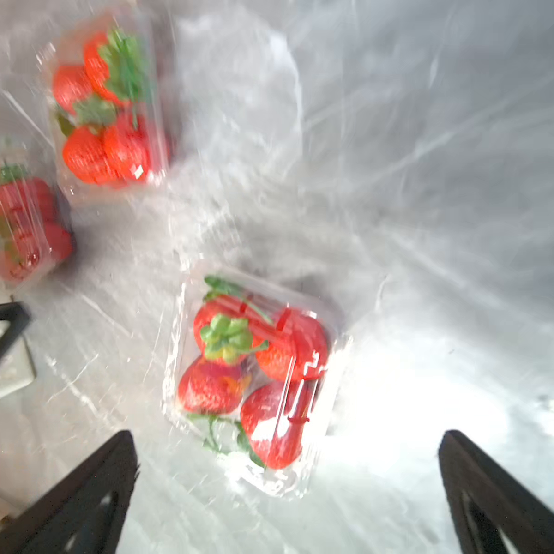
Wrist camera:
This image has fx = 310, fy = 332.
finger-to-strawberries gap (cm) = 9
